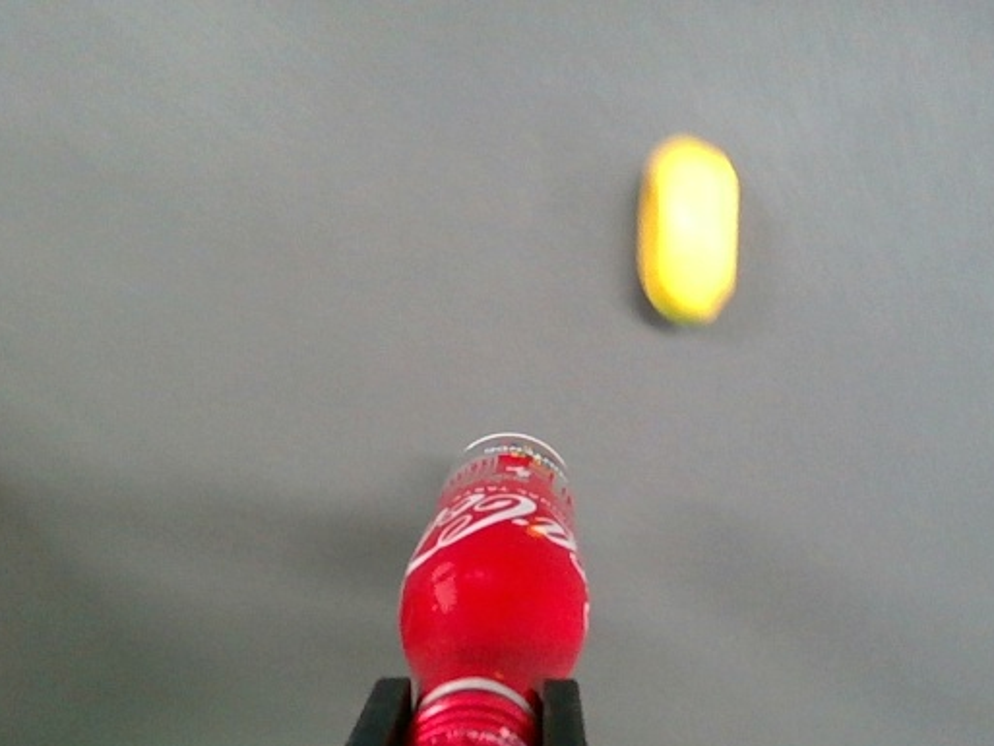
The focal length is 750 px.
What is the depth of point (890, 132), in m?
0.366
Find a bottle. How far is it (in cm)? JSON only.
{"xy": [493, 595], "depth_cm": 16.0}
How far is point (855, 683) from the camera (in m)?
0.429
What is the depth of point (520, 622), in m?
0.156
